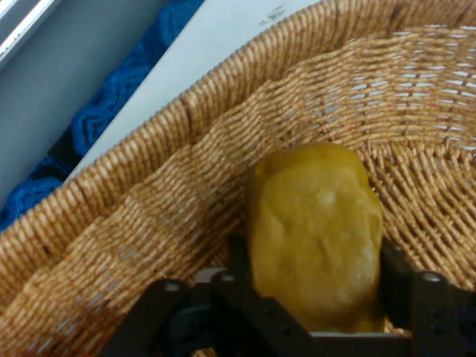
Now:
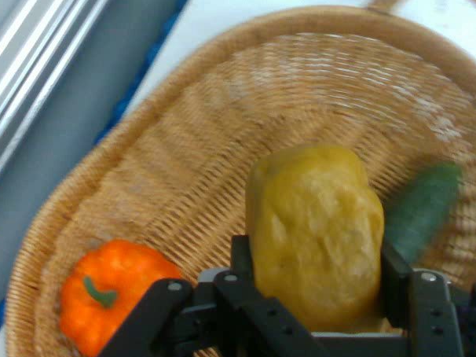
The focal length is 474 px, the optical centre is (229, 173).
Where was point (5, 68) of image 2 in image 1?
out of view
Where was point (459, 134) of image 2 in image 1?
out of view
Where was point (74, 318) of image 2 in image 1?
out of view
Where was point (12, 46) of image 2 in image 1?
out of view
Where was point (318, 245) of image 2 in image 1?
moved
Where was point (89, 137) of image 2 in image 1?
[63, 119]
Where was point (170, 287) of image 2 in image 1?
on the gripper
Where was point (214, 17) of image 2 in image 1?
out of view
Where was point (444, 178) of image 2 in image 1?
out of view
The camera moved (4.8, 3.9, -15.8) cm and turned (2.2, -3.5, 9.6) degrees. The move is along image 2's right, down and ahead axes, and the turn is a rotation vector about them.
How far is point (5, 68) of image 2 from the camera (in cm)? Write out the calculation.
In image 1: out of view, so can't triangulate
Depth ≈ 42.1 cm
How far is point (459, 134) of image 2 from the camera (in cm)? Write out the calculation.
In image 1: out of view, so can't triangulate
Depth ≈ 34.3 cm
